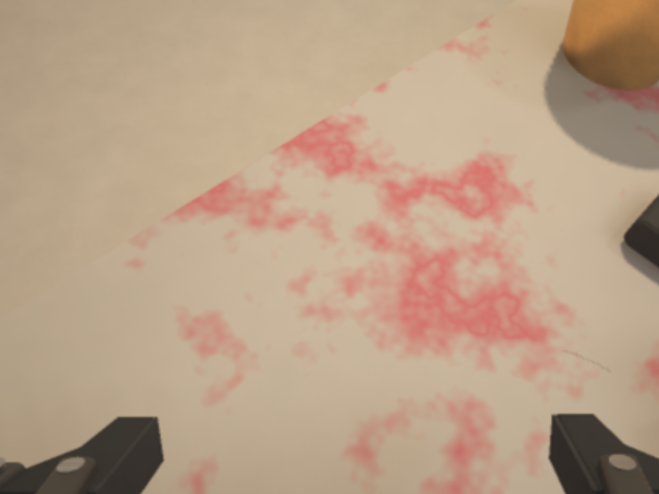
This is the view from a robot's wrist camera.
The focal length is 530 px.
- How long would a straight line from the spot at 505,243 to the spot at 87,117 be in centimeters?
- 107.3 cm
- Depth estimate for the spot at 621,375, please. Use centimeters.
- 17.8 cm
- From this vantage point, how far off is the spot at 470,240 in centimeters?
- 20.9 cm
- Camera distance of the spot at 94,75 in centimeters?
- 116.7 cm
- Kindly provide the distance between the spot at 94,75 and the spot at 470,240. Use centimeters.
- 115.1 cm
- How far from the camera would you say the spot at 247,273 is in centimeters?
- 20.3 cm
